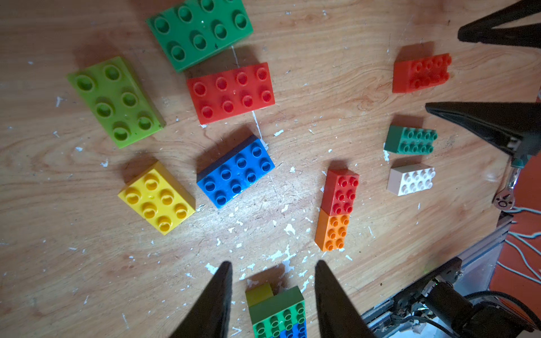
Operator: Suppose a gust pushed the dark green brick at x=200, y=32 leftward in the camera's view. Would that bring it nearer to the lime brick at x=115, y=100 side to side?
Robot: yes
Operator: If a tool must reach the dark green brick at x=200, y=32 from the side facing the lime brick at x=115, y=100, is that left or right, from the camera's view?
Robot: left
